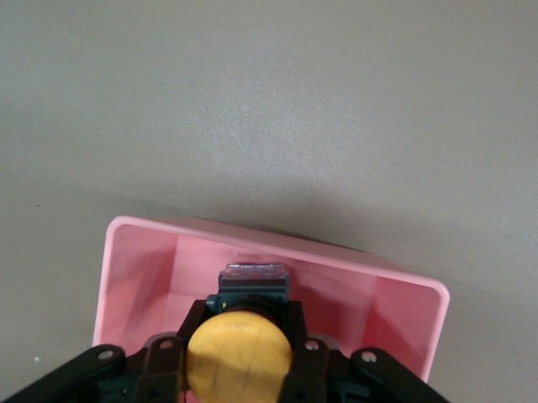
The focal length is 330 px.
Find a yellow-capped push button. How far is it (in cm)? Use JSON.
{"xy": [238, 350], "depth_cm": 11.5}
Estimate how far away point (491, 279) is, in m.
0.199
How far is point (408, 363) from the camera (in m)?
0.150
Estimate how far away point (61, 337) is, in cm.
21.9
